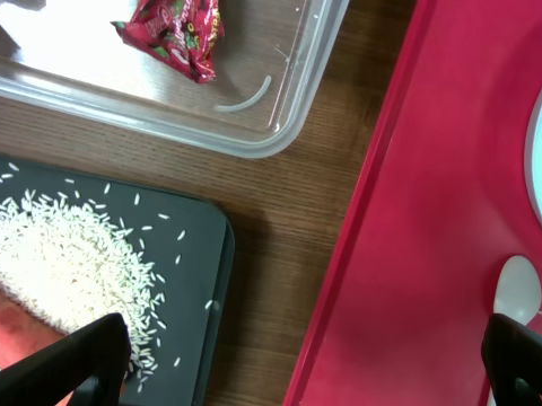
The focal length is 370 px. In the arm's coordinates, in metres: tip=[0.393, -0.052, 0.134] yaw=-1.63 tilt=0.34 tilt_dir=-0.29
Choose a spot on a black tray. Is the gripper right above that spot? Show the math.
Black tray: pixel (197, 277)
Going straight down, the gripper lands at: (289, 227)
Offset right in the image ≈ -0.059 m
Offset up in the image ≈ -0.032 m
Image right, in the arm's axes = (cos(yaw), sin(yaw)) = (cos(-1.63), sin(-1.63)) = (-0.059, -0.998)
Image up, in the arm's axes = (-sin(yaw), cos(yaw)) = (0.998, -0.059)
Move = offset right · image right + offset up · image up = -0.059 · (-0.059, -0.998) + (-0.032) · (0.998, -0.059) = (-0.028, 0.061) m
New position = tip + move = (0.393, -0.052) + (-0.028, 0.061) = (0.365, 0.009) m
Length of the move = √((-0.028)² + 0.061²) = 0.067 m
Lined up (within 0.02 m)? 0.067 ≥ 0.02, so no
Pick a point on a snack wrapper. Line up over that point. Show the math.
Snack wrapper: pixel (174, 27)
Going straight down, the gripper lands at: (289, 227)
Offset right in the image ≈ -0.059 m
Offset up in the image ≈ 0.109 m
Image right, in the arm's axes = (cos(yaw), sin(yaw)) = (cos(-1.63), sin(-1.63)) = (-0.059, -0.998)
Image up, in the arm's axes = (-sin(yaw), cos(yaw)) = (0.998, -0.059)
Move = offset right · image right + offset up · image up = -0.059 · (-0.059, -0.998) + 0.109 · (0.998, -0.059) = (0.112, 0.052) m
New position = tip + move = (0.393, -0.052) + (0.112, 0.052) = (0.505, 0.000) m
Length of the move = √(0.112² + 0.052²) = 0.123 m
Already lined up (within 0.02 m)? 0.123 ≥ 0.02, so no
